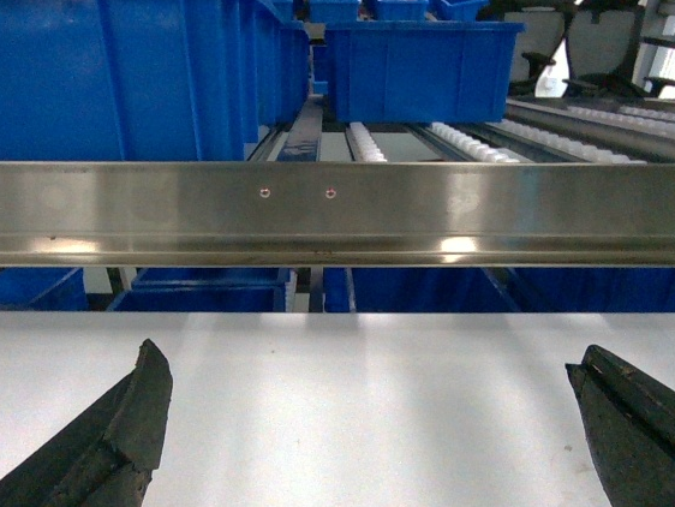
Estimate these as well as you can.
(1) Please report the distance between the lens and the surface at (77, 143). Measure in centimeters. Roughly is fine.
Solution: ~42 cm
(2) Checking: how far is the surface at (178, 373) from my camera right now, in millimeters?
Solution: ~448 mm
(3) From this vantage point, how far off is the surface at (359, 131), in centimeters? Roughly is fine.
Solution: ~80 cm
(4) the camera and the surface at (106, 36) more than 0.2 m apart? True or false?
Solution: true
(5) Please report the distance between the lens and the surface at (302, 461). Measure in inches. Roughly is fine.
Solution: ~14 in
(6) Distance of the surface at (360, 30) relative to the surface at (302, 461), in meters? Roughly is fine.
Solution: ~0.73 m
